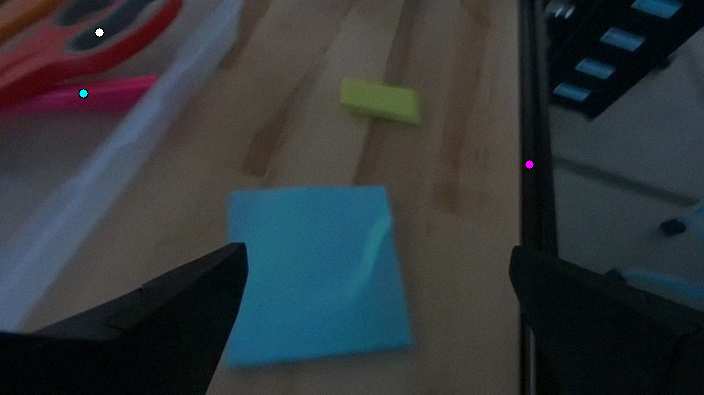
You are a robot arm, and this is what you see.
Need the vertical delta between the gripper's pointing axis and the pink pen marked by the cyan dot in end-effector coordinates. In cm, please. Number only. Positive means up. +4.6
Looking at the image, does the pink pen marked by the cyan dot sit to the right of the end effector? no
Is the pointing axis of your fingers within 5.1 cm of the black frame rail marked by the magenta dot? no
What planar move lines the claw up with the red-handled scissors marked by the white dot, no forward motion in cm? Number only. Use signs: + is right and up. [-13.5, +7.4]
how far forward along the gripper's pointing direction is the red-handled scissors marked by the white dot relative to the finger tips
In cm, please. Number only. 9.3
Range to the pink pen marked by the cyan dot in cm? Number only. 16.7
